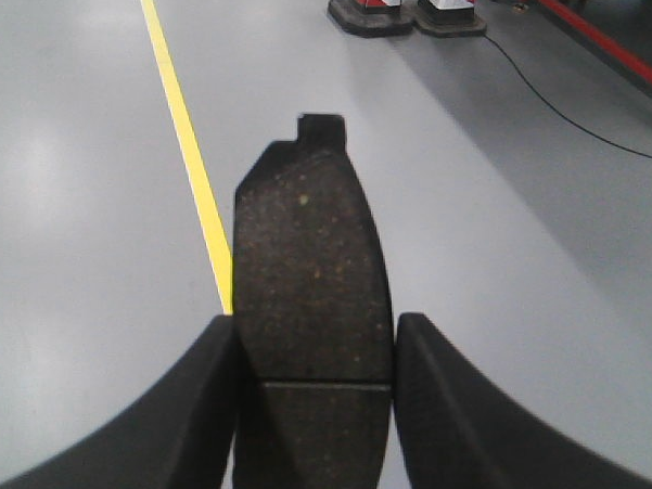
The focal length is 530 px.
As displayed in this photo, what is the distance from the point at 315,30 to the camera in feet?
8.06

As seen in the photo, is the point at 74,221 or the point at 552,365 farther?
the point at 74,221

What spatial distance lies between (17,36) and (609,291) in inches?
92.40

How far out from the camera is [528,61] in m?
2.50

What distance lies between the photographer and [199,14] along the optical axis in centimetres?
241.7

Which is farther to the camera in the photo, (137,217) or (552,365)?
(137,217)

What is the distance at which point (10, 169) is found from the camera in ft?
5.21

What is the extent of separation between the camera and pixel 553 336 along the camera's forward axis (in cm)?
142.4

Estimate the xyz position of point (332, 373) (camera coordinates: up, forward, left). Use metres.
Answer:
(-0.033, 0.137, -0.002)

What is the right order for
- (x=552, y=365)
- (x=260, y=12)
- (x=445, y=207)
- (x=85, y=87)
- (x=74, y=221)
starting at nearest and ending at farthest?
(x=552, y=365), (x=74, y=221), (x=445, y=207), (x=85, y=87), (x=260, y=12)

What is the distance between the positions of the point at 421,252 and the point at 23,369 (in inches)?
40.97

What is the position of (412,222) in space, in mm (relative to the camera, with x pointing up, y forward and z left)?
(67, 1645, -265)

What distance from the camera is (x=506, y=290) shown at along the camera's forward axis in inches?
59.42

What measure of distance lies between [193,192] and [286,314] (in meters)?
1.52

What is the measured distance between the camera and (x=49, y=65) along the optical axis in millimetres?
1999

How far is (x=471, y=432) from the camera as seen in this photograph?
75mm

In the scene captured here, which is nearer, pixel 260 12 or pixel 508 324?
pixel 508 324

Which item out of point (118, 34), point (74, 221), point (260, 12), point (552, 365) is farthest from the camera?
point (260, 12)

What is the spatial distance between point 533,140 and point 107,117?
61.25 inches

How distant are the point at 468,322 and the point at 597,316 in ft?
1.23

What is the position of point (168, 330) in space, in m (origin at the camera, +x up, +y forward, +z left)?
(-0.202, 1.276, 0.373)

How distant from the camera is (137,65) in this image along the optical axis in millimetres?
2057

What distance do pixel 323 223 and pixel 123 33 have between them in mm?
2427
